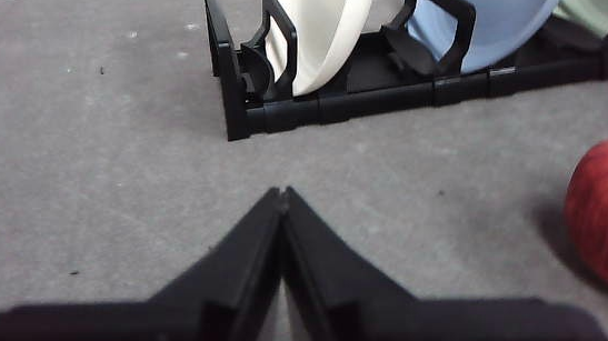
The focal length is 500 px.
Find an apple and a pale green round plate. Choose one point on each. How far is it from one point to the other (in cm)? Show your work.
Apple: at (597, 194), depth ≈ 24.2 cm
Pale green round plate: at (589, 6), depth ≈ 46.8 cm
Gap in the image plane ≈ 18.9 cm
Depth gap = 46.8 - 24.2 = 22.6 cm
Total distance = √(gap in the image plane² + depth gap²) = √(18.9² + 22.6²) = 29.5 cm
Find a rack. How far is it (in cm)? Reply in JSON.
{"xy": [389, 73], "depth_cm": 44.4}
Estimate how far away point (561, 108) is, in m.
0.394
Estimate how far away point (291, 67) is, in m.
0.372
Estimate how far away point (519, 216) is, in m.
0.298
